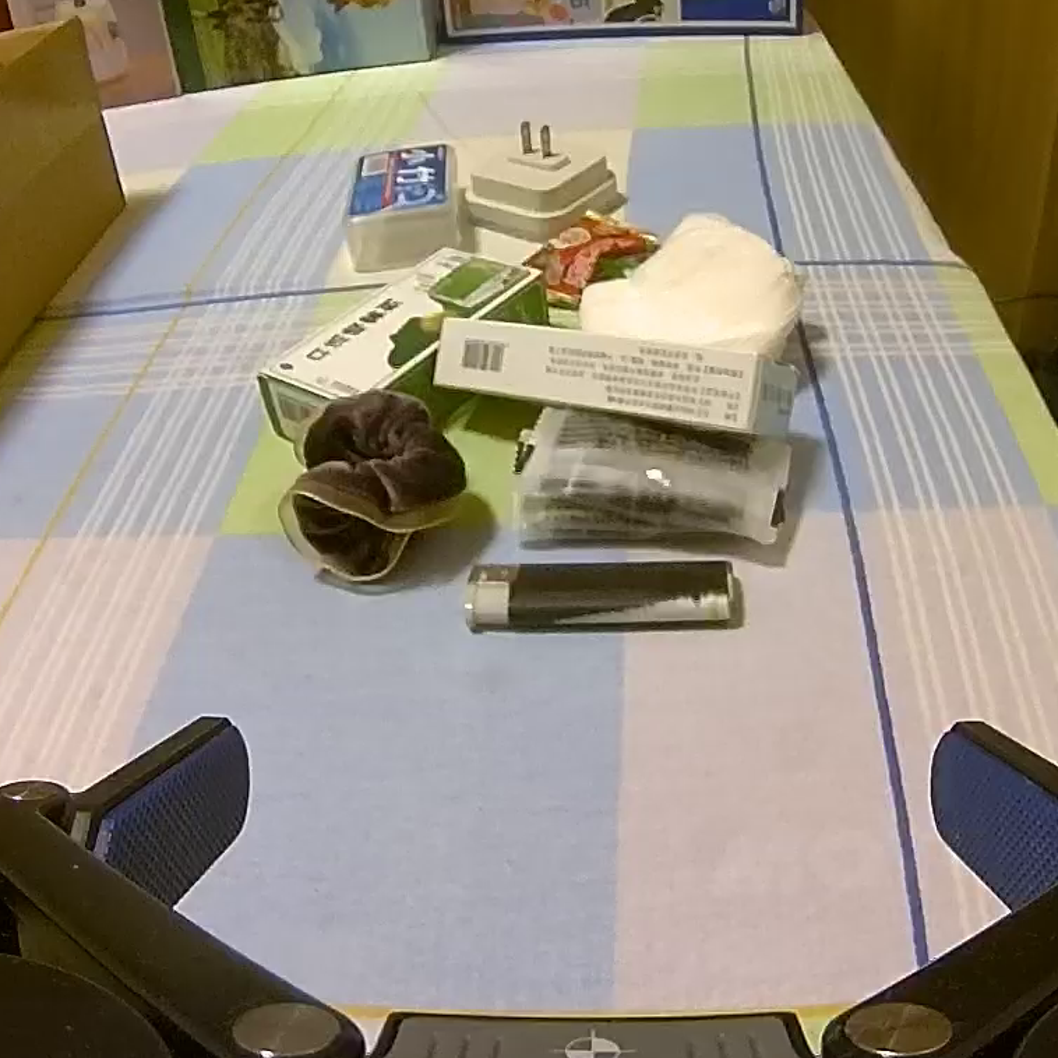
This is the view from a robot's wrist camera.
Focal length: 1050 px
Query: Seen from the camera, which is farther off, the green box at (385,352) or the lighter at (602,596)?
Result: The green box
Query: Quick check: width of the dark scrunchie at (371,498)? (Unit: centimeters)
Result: 6.3 cm
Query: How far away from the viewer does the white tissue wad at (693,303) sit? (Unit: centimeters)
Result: 40.6 cm
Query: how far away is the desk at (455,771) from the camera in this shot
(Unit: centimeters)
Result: 28.1 cm
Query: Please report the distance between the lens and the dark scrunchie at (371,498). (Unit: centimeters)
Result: 32.2 cm
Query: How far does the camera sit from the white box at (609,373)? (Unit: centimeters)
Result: 35.5 cm
